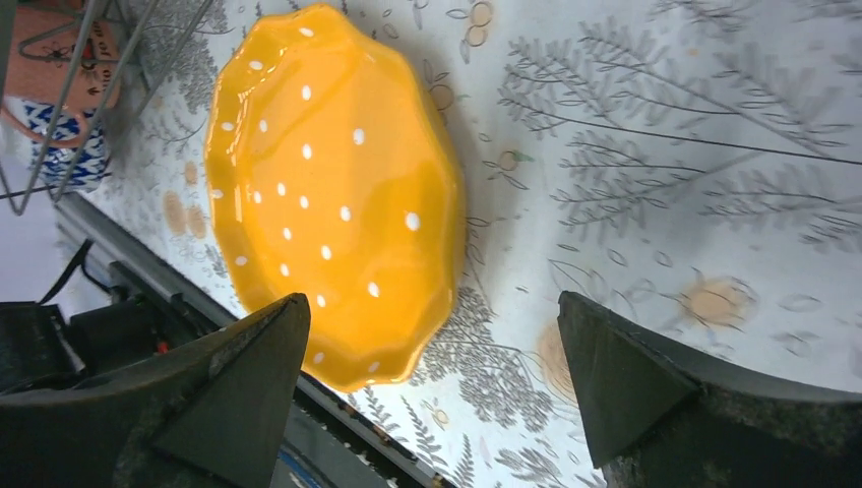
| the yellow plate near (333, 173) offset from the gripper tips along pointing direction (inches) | 3.8 |
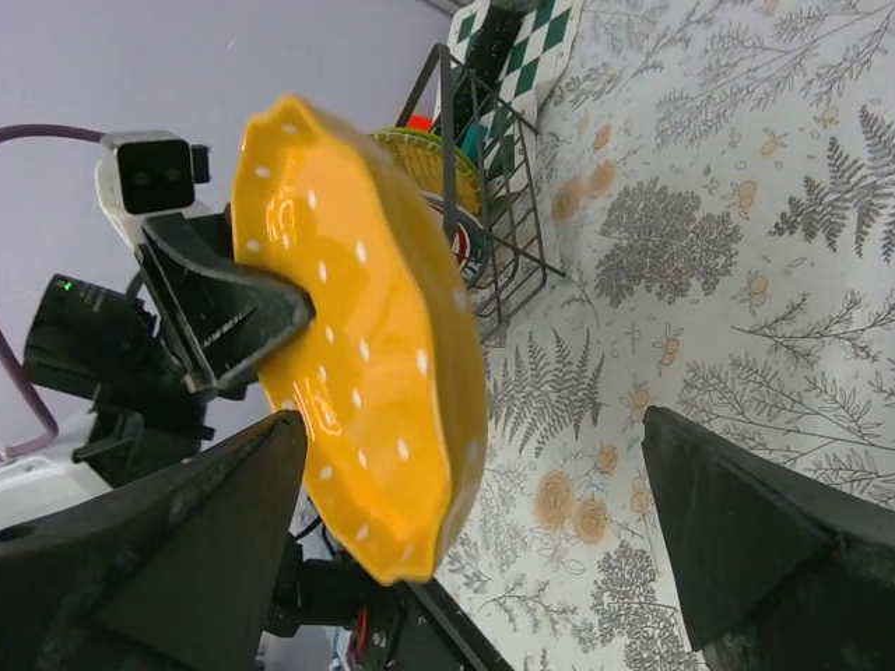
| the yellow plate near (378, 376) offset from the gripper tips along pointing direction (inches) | 2.3 |
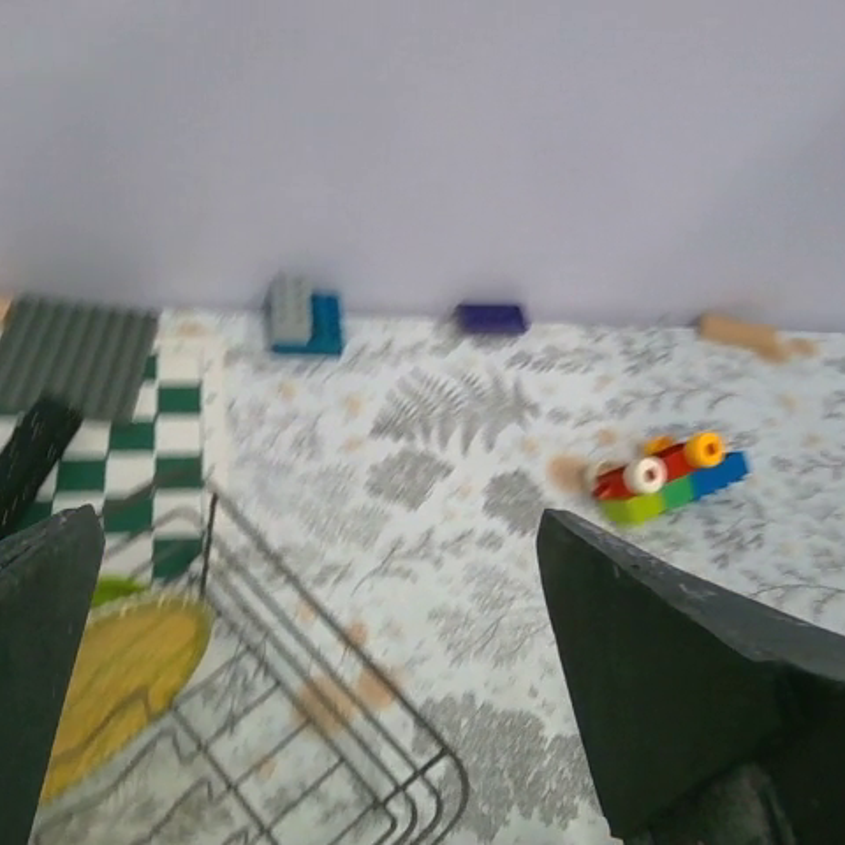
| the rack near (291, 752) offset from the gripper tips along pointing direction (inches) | 2.7 |
